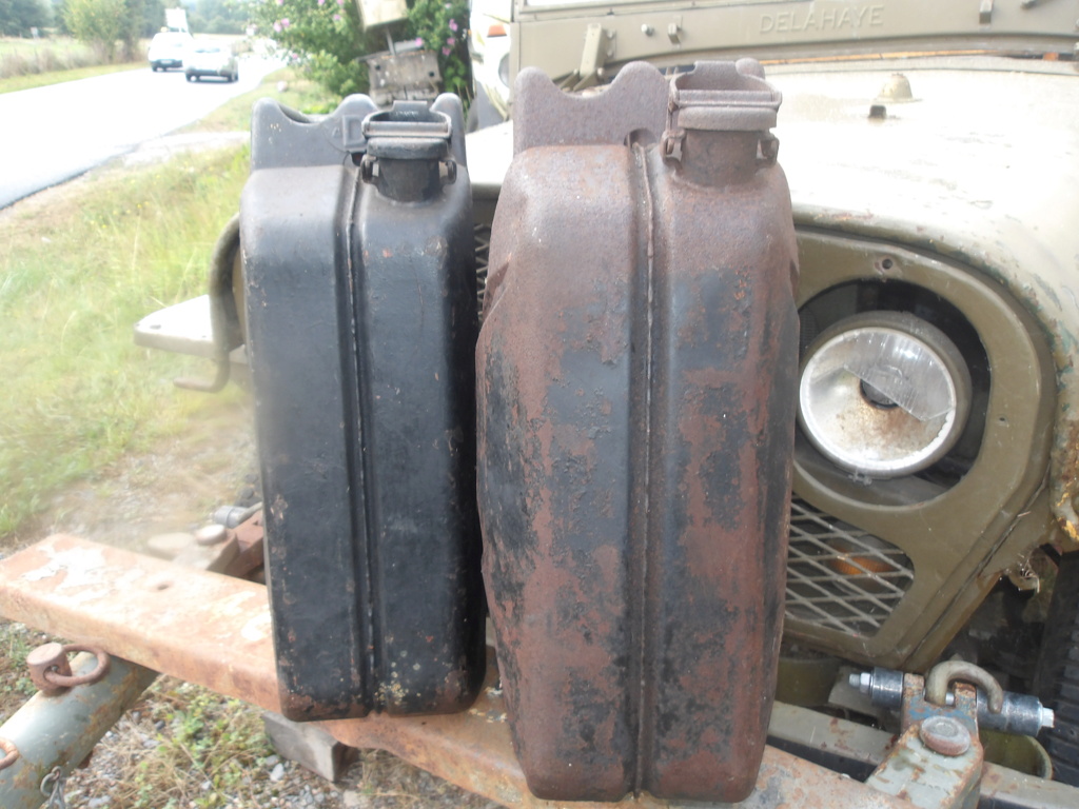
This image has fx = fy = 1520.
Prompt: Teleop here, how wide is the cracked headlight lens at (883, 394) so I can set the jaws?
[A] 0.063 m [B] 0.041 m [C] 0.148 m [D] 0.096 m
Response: C

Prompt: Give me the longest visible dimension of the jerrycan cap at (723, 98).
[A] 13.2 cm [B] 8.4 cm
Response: B

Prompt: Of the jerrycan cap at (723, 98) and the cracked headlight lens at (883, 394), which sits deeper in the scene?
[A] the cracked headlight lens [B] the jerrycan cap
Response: A

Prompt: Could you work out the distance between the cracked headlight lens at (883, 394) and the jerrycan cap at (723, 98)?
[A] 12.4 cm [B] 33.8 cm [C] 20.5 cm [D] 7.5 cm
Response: B

